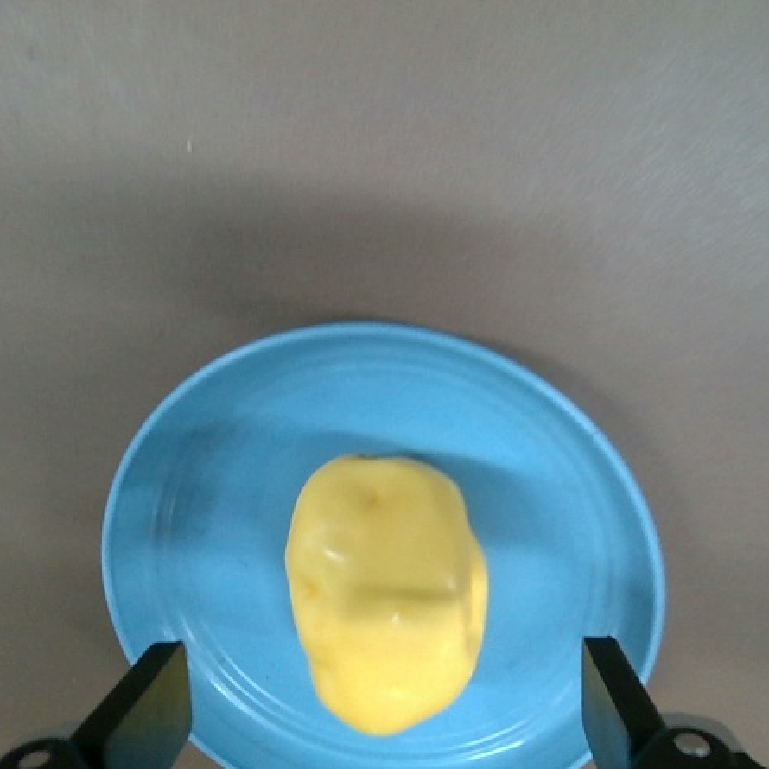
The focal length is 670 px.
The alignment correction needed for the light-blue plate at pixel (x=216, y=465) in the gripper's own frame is 6.6 centimeters left and 3.3 centimeters up.
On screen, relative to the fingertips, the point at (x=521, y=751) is lower.
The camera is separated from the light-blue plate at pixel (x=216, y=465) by 24.2 centimeters.
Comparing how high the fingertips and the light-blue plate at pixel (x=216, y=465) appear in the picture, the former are lower.
